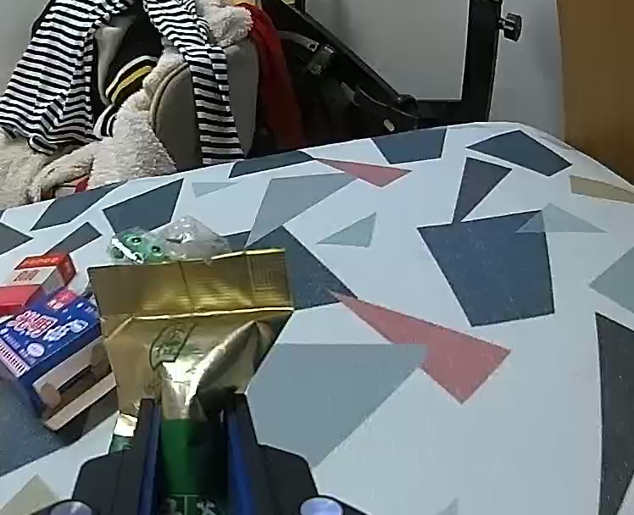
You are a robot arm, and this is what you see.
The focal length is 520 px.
Say how far the table at 487,286 is from the exercise bike at 481,48.
1. 25 centimeters
2. 77 centimeters
3. 44 centimeters
2.
how far pixel 156,428 from pixel 594,339
1. 18 centimeters
2. 29 centimeters
2.
Could you work out the distance between pixel 350,71 and pixel 253,121?
1. 15 centimeters
2. 33 centimeters
2.
Could you estimate how far the table at 487,286 is from the camera?
1. 36 centimeters
2. 21 centimeters
3. 12 centimeters
4. 64 centimeters
1.
dist pixel 421,509 to pixel 333,61?
1. 212 centimeters
2. 62 centimeters
3. 115 centimeters
3.
